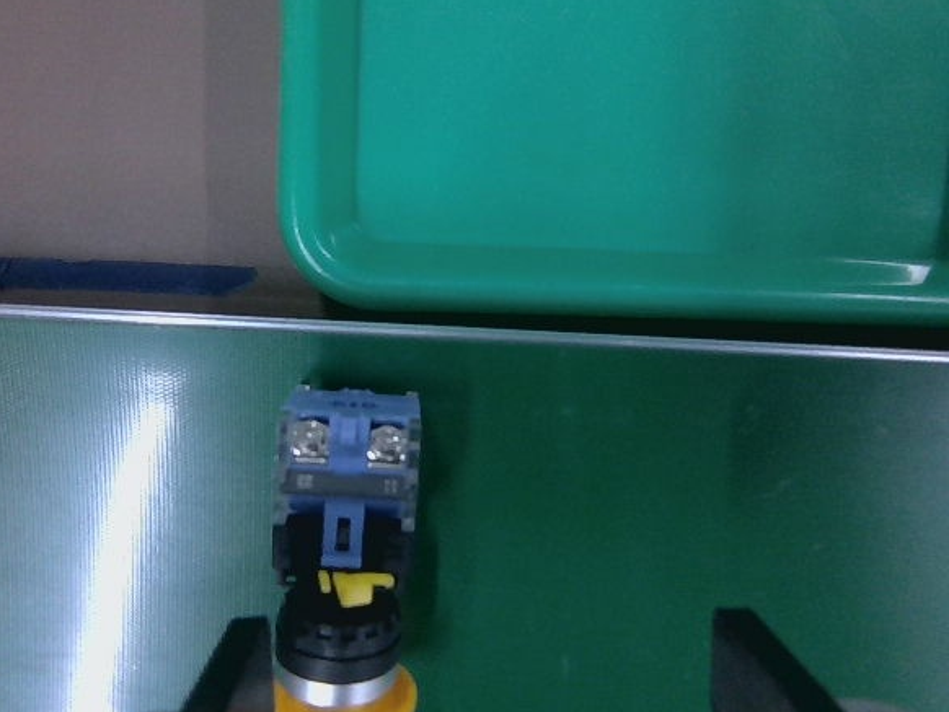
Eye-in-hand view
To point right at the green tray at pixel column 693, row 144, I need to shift 7.4 centimetres to the right and 11.8 centimetres up.
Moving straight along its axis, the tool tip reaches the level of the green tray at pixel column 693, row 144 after 10.3 centimetres.
